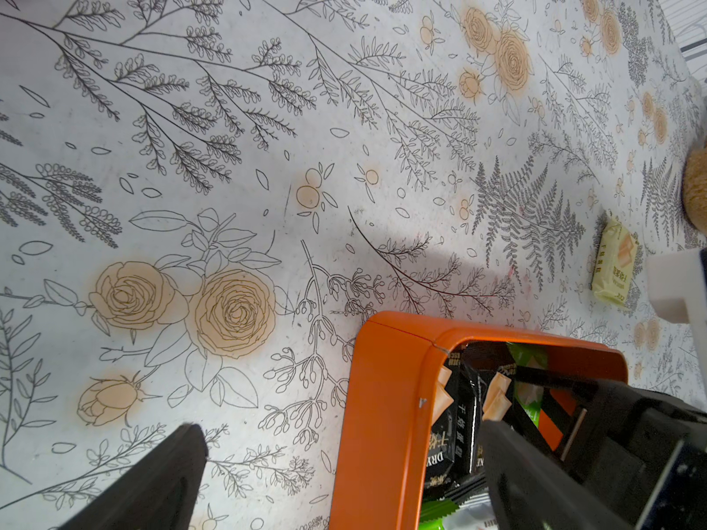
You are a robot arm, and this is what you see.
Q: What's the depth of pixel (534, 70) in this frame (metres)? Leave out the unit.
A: 0.254
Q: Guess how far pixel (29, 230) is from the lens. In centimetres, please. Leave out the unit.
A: 9.9
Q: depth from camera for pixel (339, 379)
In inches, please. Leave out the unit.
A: 6.6
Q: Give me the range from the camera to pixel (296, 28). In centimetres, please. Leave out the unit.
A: 14.9
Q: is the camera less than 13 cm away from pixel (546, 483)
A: Yes.
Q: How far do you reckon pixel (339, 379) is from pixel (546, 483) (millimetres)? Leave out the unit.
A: 111
